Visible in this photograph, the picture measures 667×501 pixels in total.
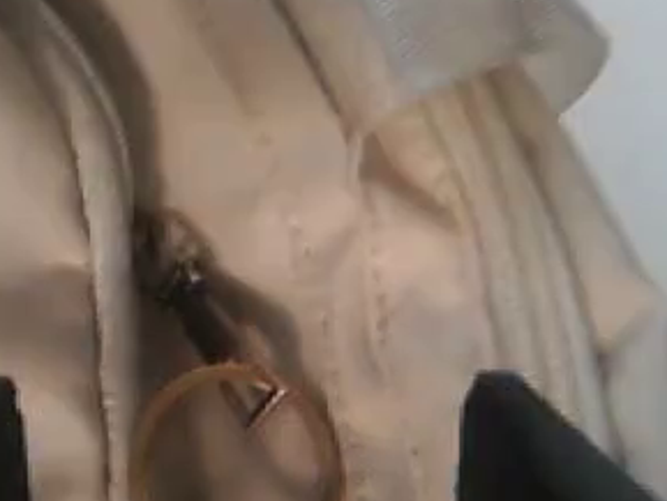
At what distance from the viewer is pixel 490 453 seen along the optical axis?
0.355 feet

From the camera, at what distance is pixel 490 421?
0.108 m

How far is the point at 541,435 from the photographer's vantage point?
10.4cm

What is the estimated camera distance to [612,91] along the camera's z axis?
28.0 centimetres

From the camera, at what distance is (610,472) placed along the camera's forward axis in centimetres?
9.9
